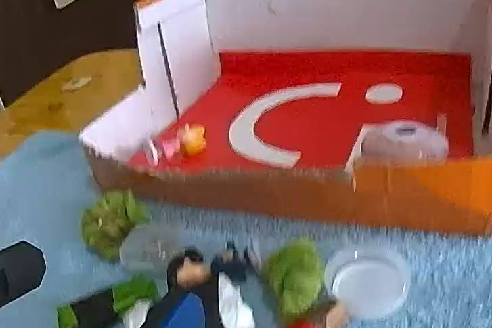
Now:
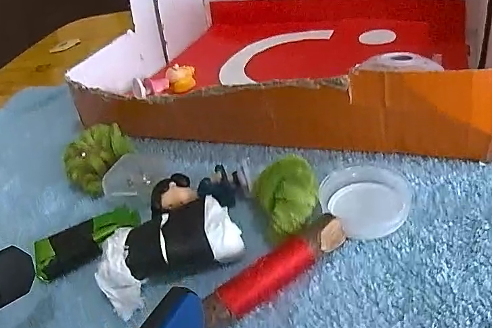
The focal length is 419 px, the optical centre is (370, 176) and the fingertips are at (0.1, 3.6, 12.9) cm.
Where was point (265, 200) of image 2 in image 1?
[274, 283]
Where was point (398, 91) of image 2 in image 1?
[400, 179]
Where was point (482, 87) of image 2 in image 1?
[481, 176]
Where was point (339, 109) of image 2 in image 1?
[344, 192]
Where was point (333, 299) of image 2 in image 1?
out of view
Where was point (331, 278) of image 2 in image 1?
out of view
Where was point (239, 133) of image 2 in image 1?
[248, 205]
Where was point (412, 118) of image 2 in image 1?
[414, 200]
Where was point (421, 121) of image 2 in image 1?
[423, 203]
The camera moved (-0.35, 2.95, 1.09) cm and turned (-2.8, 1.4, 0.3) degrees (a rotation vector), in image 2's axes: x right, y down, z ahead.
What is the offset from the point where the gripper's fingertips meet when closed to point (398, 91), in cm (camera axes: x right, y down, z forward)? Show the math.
In image 1: (400, 179)
Lens distortion: small
Corrected for the turn = (400, 179) rotated by (2.8, -1.4, -0.3) degrees = (390, 158)
Parallax in y = 158 - 91 = 67 px
Pixels from centre = 158 - 176 = -18 px
Depth = (focal length * move down - pixels from centre * move ahead) / parallax = (419 * 2.95 - (-18) * 1.09) / 67 = (1236.05 - (-19.62)) / 67 = 1255.67 / 67 = 18.7 cm
Right of the camera = (x - centre x) * depth / focal length = (398 - 370) * 18.7 / 419 = 1.2 cm
Down from the camera = (y - centre y) * depth / focal length = (91 - 176) * 18.7 / 419 = -3.8 cm
Offset = (right, down, depth) - fingertips = (1.2, -3.8, 18.7) - (0.1, 3.6, 12.9) = (1.1, -7.4, 5.8) cm
If I closed now, would that point be between the fingertips? no
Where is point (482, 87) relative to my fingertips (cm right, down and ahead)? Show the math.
In image 1: (481, 176)
Lens distortion: small
Corrected for the turn = (481, 176) rotated by (2.8, -1.4, -0.3) degrees = (470, 155)
Parallax in y = 155 - 87 = 68 px
Pixels from centre = 155 - 176 = -21 px
Depth = (focal length * move down - pixels from centre * move ahead) / parallax = (419 * 2.95 - (-21) * 1.09) / 68 = (1236.05 - (-22.89)) / 68 = 1258.94 / 68 = 18.5 cm
Right of the camera ~ 5.1 cm
Down from the camera ~ -4.1 cm
Offset = (right, down, depth) - fingertips = (5.1, -4.1, 18.5) - (0.1, 3.6, 12.9) = (5.0, -7.7, 5.6) cm
If I closed now, would that point be between the fingertips? no
